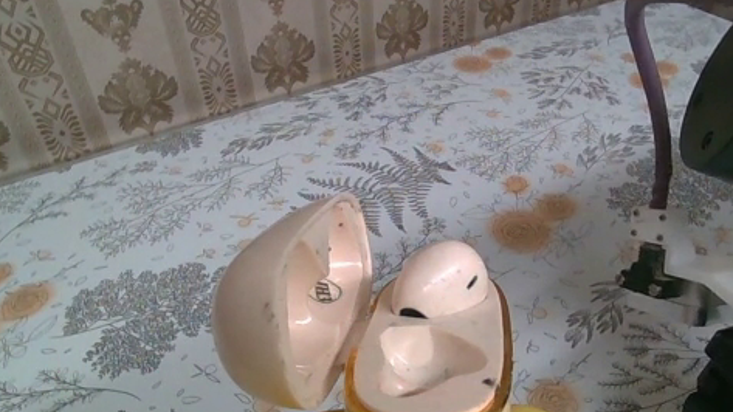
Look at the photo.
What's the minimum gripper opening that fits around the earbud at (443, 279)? 0.016 meters
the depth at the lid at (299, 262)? 0.088 meters
